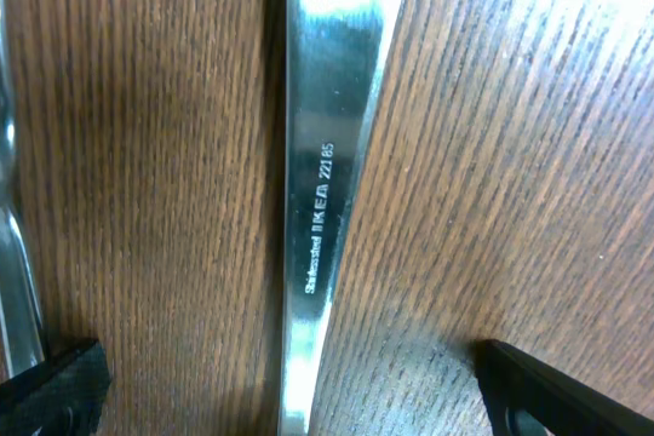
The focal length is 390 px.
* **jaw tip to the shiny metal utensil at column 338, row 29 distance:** 7.3 cm
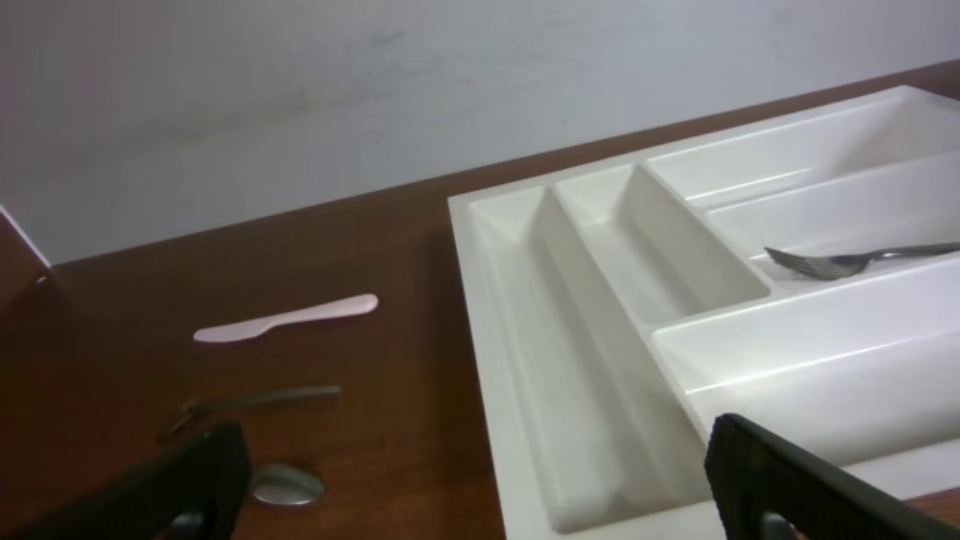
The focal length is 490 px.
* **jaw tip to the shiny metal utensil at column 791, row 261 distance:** 34.2 cm
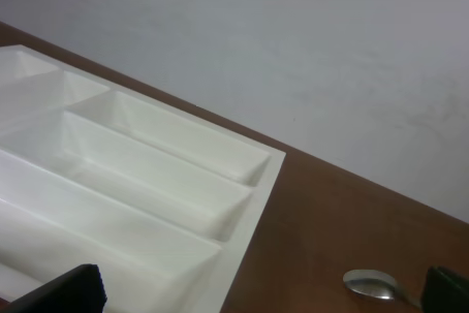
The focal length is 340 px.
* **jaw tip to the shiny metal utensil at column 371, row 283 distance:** 32.0 cm
